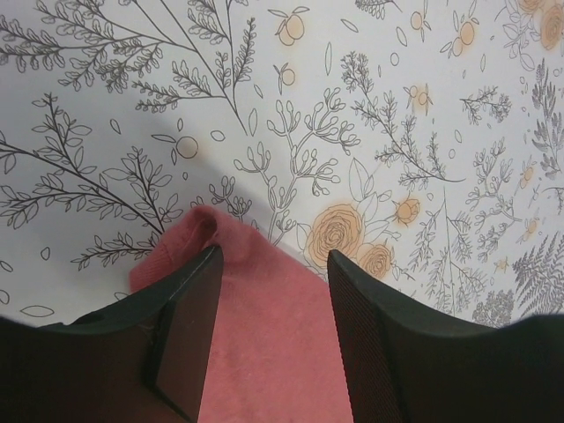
**In this picture, how far from the camera is the point at (408,198)? Roughly is fine.**
The point at (408,198) sits about 21 centimeters away.

**Which has more distance from the camera: the red cloth @ (263,353) or the point at (298,117)?**
The more distant is the red cloth @ (263,353).

**Need the farther of the point at (374,272) and the point at (152,244) from the camera.**
The point at (374,272) lies farther out.

**Please tell me the depth of the point at (144,353) as seen from the camera. Roughly is fine.**
6 centimeters from the camera.

**From the camera's point of view, is the point at (225,210) more than 20 centimeters away? Yes or no?**
no

**Quick sanity check: the point at (144,186) more than 20 centimeters out from the camera? Yes or no?**
no

